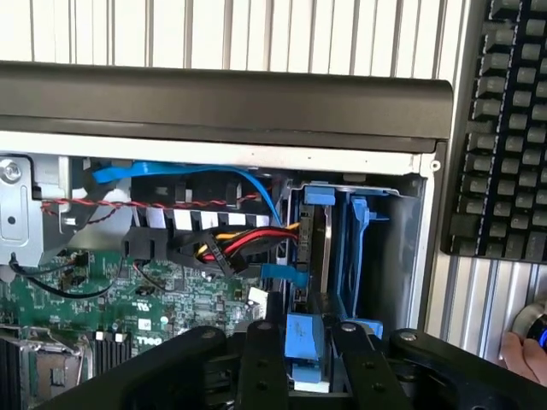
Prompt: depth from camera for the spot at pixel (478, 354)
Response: 14.0 in

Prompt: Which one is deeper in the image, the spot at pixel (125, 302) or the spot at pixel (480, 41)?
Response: The spot at pixel (125, 302)

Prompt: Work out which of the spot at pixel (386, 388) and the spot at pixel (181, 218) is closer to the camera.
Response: The spot at pixel (386, 388)

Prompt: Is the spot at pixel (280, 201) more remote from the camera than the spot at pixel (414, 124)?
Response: Yes

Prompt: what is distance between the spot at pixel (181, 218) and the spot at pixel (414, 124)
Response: 6.7 in

